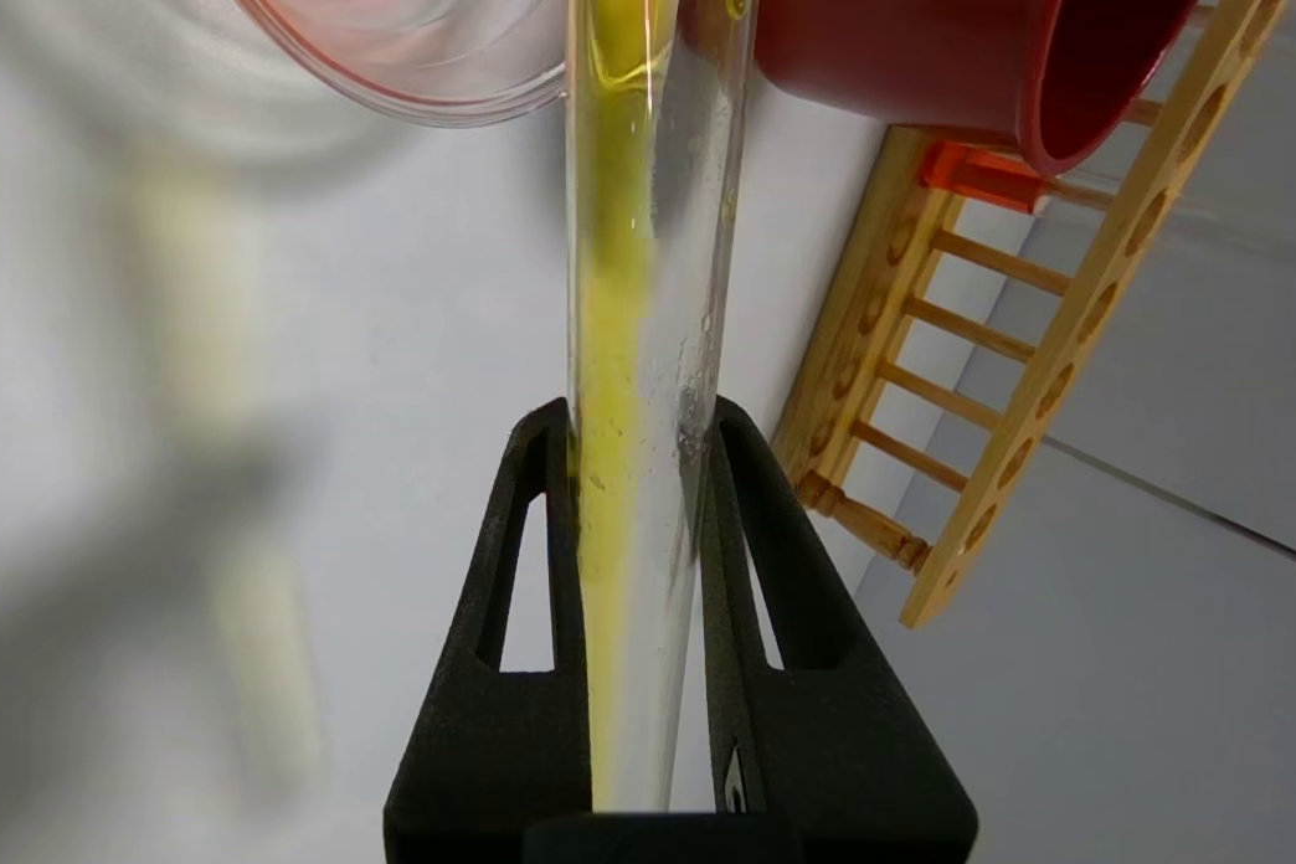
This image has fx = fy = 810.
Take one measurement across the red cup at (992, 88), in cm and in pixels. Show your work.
Physical size ≈ 7.6 cm
Edges: (781, 88), (1142, 88)
Size in the image = 1142 - 781 = 361 px
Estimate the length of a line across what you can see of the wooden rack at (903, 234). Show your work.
Physical size ≈ 9.3 cm
Edges: (868, 185), (1106, 319)
Size in the image = √((1106 - 868)² + (319 - 185)²) = 273 px
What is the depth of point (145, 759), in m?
0.191
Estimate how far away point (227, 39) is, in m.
0.129
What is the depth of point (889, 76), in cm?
15.7
